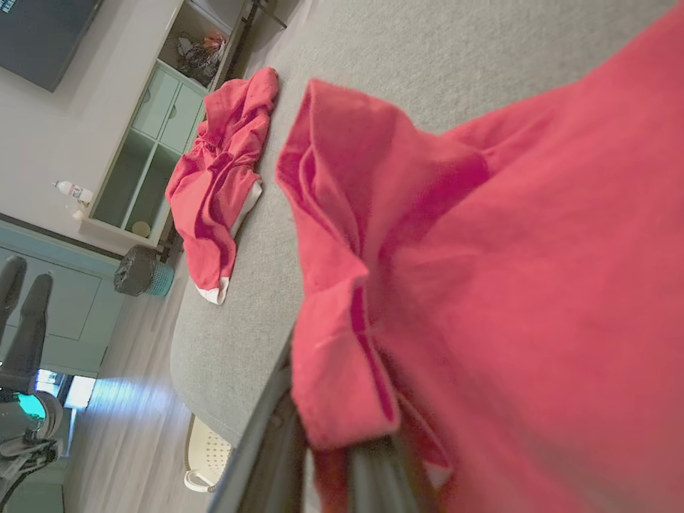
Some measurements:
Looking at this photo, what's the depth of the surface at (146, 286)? about 176.0 centimeters
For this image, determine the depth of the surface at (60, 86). about 199.1 centimeters
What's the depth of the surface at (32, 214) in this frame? about 189.2 centimeters
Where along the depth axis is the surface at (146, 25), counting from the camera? about 231.5 centimeters
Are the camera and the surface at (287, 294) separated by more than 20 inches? no
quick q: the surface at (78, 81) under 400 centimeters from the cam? yes
